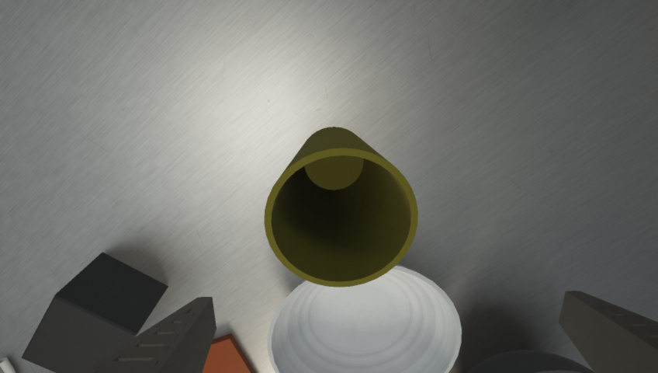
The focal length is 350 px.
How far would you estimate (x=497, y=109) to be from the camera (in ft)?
0.74

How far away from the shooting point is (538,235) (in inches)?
10.23

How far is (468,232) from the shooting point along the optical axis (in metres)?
0.26

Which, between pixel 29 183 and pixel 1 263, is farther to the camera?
pixel 1 263

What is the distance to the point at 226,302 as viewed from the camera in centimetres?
27.5

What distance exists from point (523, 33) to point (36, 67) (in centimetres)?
29.5

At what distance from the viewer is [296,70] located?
215mm

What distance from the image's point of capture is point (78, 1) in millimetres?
199

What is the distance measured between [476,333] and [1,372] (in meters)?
0.40

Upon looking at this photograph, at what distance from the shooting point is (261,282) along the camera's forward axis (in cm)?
26.9

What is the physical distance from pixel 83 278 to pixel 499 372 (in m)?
0.30

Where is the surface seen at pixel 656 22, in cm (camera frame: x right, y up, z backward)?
(19.8, 9.9, -21.0)

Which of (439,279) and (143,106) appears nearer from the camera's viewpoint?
(143,106)

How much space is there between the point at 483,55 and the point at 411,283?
0.528ft

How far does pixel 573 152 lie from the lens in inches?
9.35

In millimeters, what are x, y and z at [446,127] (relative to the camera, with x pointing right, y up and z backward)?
(77, 39, -229)

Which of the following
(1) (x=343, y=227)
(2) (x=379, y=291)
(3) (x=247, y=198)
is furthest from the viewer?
(2) (x=379, y=291)
